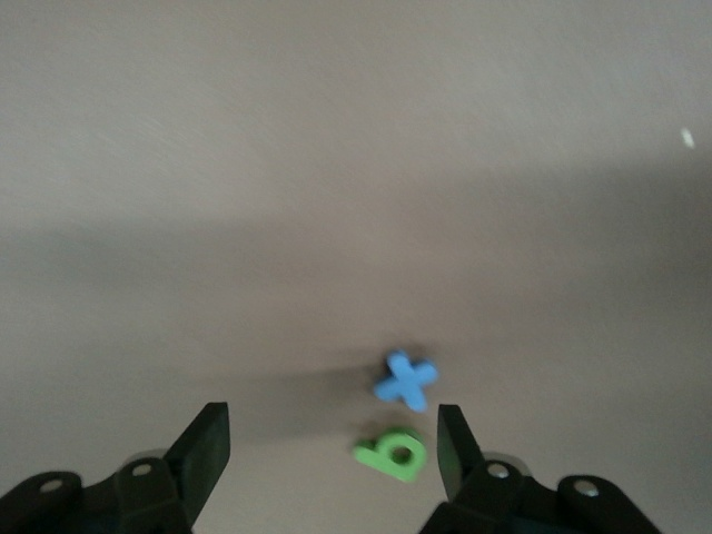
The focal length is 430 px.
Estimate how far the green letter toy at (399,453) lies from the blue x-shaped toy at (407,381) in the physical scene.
About 4 cm apart.
